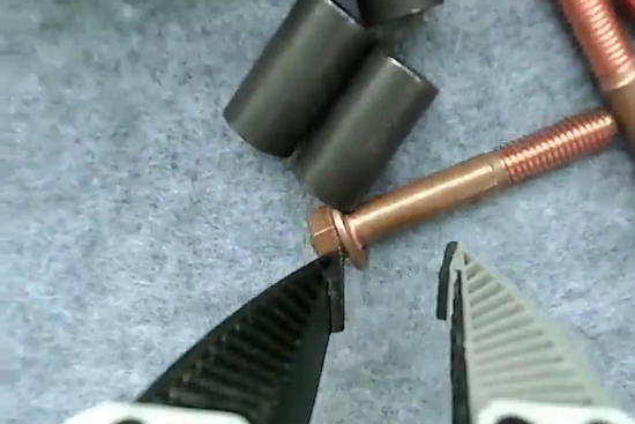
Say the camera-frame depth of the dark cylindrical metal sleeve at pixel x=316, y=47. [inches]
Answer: Estimated at 3.9 in.
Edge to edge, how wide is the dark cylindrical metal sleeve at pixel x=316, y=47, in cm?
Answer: It's about 1.6 cm across.
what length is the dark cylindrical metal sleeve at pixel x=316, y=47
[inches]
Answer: That's around 1.2 in.
